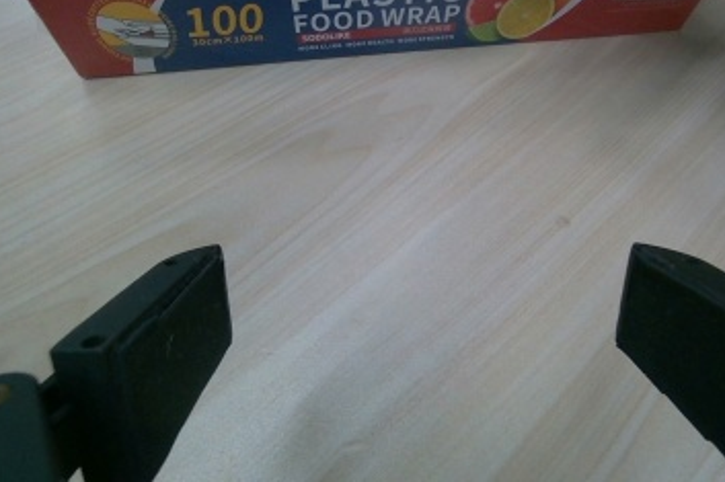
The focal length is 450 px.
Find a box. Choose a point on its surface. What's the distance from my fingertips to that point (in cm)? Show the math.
Where the fingertips would meet: at (418, 265), depth ≈ 11.4 cm
Box: at (128, 31), depth ≈ 20.8 cm
Ahead = object depth − fingertip depth = 20.8 − 11.4 = 9.4 cm
Right of the fingertips ≈ -12.8 cm
Down from the fingertips ≈ -10.4 cm
Total distance = √(ahead² + right² + down²) = √(9.4² + (-12.8)² + (-10.4)²) = 19.0 cm
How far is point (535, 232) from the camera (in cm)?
19.1
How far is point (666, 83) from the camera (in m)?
0.241
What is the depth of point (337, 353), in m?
0.163
